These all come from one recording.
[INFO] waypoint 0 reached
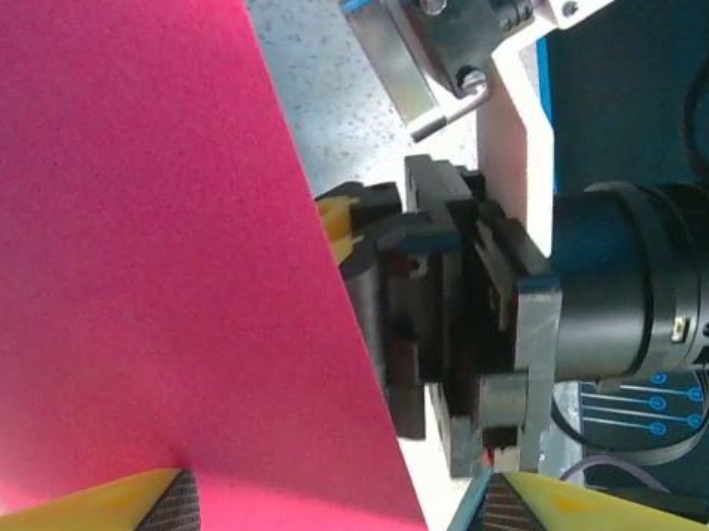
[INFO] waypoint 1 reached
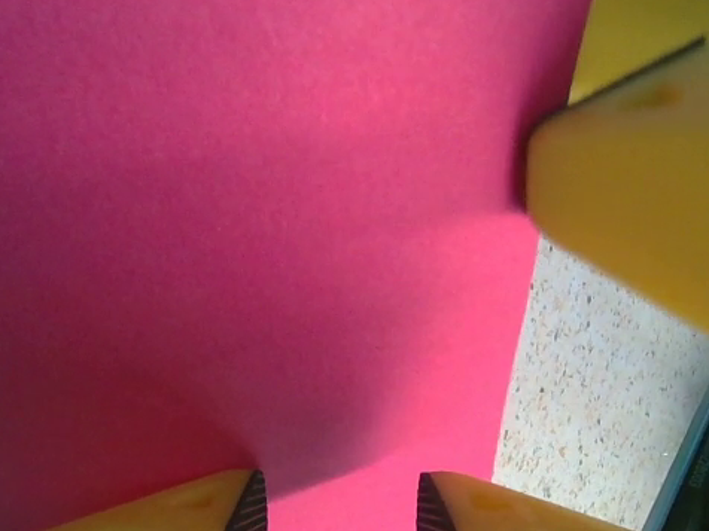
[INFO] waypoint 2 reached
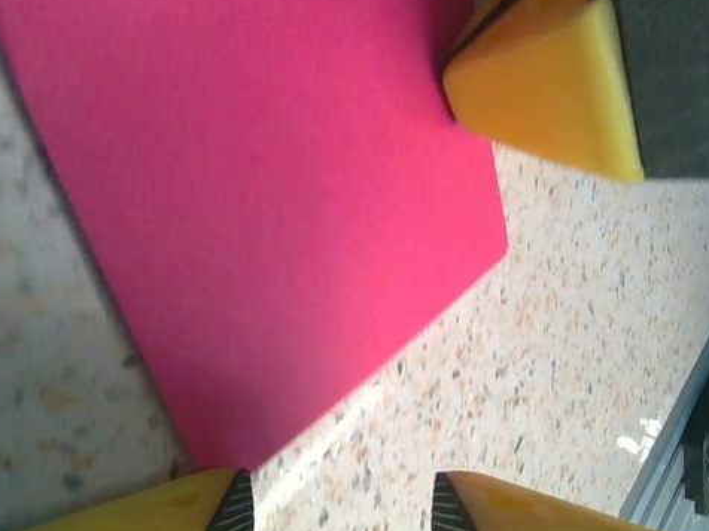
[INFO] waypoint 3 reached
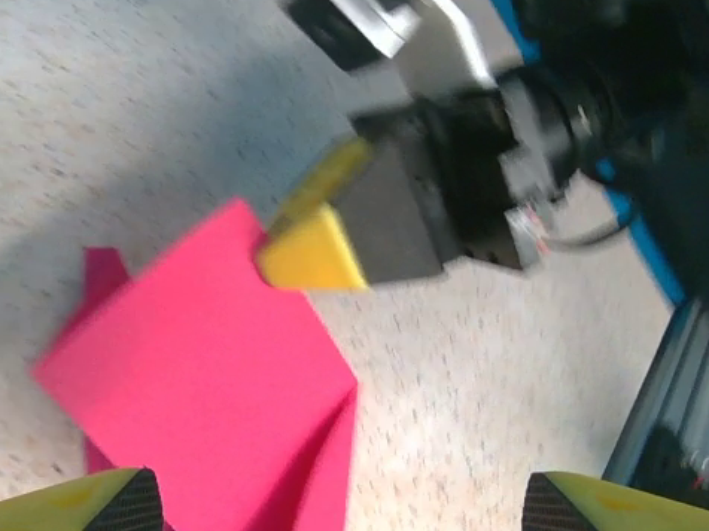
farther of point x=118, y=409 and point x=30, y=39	Point x=30, y=39
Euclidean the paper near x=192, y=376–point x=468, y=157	0.128 meters
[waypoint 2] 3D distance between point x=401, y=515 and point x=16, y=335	0.095 meters
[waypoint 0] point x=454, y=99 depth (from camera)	0.133 meters
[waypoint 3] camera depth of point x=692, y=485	0.462 meters
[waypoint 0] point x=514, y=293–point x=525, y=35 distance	0.055 meters
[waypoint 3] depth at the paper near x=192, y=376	0.198 meters
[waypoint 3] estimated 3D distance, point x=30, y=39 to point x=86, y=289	0.122 meters
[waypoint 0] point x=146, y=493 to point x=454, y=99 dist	0.103 meters
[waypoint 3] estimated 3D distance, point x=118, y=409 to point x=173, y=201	0.130 meters
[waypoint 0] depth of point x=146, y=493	0.077 meters
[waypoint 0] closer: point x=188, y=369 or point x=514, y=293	Point x=188, y=369
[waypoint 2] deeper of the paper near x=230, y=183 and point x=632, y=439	Point x=632, y=439
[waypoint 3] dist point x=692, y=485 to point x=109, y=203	0.477 meters
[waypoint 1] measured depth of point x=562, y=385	0.224 meters
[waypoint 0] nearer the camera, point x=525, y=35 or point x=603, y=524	Point x=603, y=524
